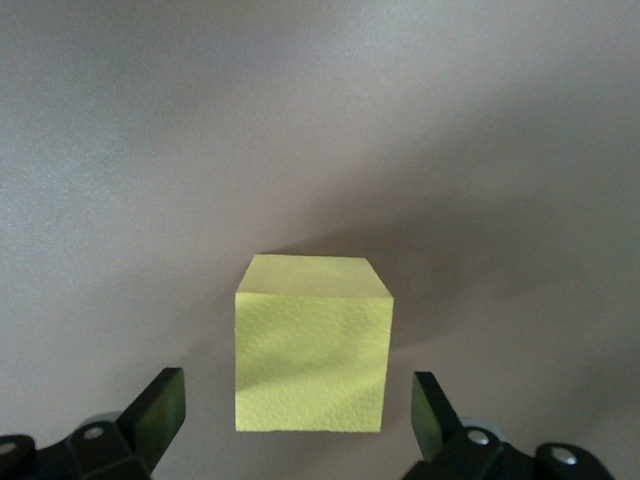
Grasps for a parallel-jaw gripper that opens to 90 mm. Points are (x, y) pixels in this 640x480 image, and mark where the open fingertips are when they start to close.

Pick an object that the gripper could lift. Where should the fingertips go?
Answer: [[218, 330], [395, 334]]

